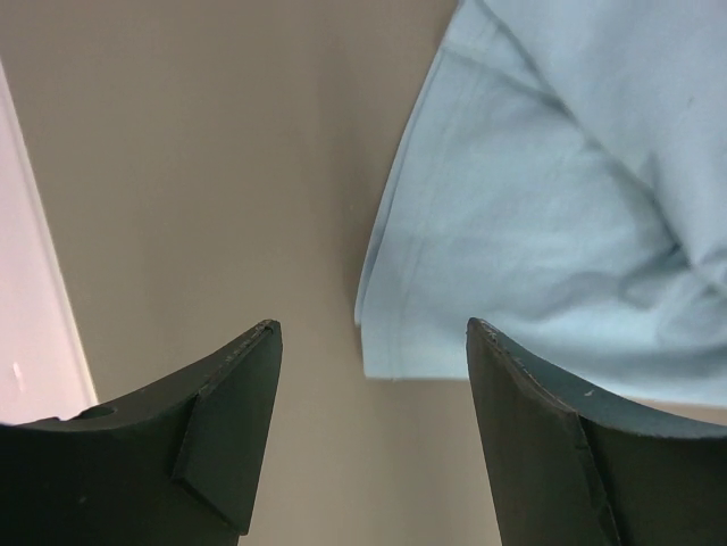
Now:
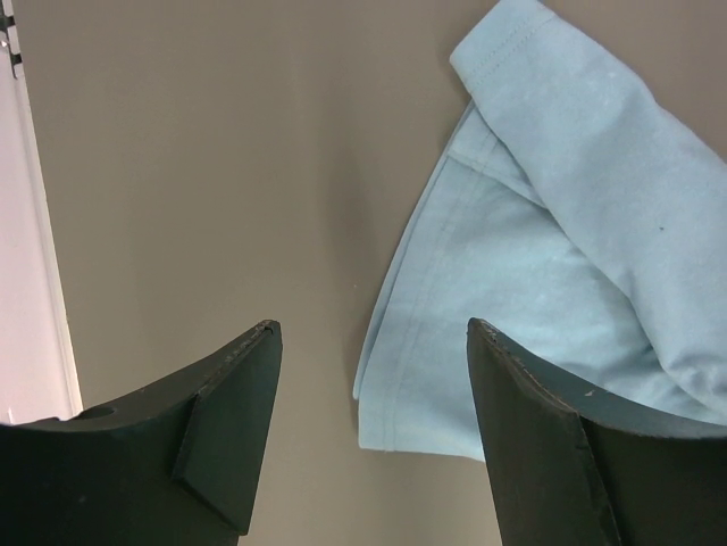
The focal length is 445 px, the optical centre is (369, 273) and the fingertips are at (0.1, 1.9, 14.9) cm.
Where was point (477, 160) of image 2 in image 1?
[477, 48]
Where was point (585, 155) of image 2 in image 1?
[599, 25]
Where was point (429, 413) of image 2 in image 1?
[437, 330]
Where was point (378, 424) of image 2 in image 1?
[383, 348]
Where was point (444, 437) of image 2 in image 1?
[453, 356]
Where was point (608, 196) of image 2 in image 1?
[627, 69]
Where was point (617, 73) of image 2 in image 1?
out of view
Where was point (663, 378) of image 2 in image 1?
[692, 277]
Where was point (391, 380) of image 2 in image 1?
[394, 301]
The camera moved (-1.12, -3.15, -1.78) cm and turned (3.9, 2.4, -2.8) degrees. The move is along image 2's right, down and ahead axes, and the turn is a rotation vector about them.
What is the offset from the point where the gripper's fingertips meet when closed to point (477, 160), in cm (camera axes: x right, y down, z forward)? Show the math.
Same point in image 1: (477, 48)
Lens distortion: small
Without the rotation = (477, 48) rotated by (-3.9, -2.4, 2.8) degrees = (464, 92)
Shift in y = 92 - 160 = -68 px
Pixels from centre = 92 - 273 = -181 px
Depth = (focal length × move down - pixels from centre × move ahead) / shift = (445 × (-3.15) - (-181) × (-1.78)) / (-68) = (-1401.75 - 322.18) / (-68) = -1723.93 / (-68) = 25.4 cm
Right of the camera = (x - centre x) × depth / focal length = (477 - 369) × 25.4 / 445 = 6.2 cm
Down from the camera = (y - centre y) × depth / focal length = (160 - 273) × 25.4 / 445 = -6.4 cm
Offset = (right, down, depth) - fingertips = (6.2, -6.4, 25.4) - (0.1, 1.9, 14.9) = (6.1, -8.3, 10.5) cm
If I closed now, would that point be between the fingertips? no
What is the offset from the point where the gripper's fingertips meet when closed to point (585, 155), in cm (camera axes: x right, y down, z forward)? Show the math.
Same point in image 1: (599, 25)
Lens distortion: small
Without the rotation = (599, 25) rotated by (-3.9, -2.4, 2.8) degrees = (579, 78)
Shift in y = 78 - 155 = -77 px
Pixels from centre = 78 - 273 = -195 px
Depth = (focal length × move down - pixels from centre × move ahead) / shift = (445 × (-3.15) - (-195) × (-1.78)) / (-77) = (-1401.75 - 347.1) / (-77) = -1748.85 / (-77) = 22.7 cm
Right of the camera = (x - centre x) × depth / focal length = (585 - 369) × 22.7 / 445 = 11.0 cm
Down from the camera = (y - centre y) × depth / focal length = (155 - 273) × 22.7 / 445 = -6.0 cm
Offset = (right, down, depth) - fingertips = (11.0, -6.0, 22.7) - (0.1, 1.9, 14.9) = (10.9, -7.9, 7.8) cm
If I closed now, would that point be between the fingertips? no
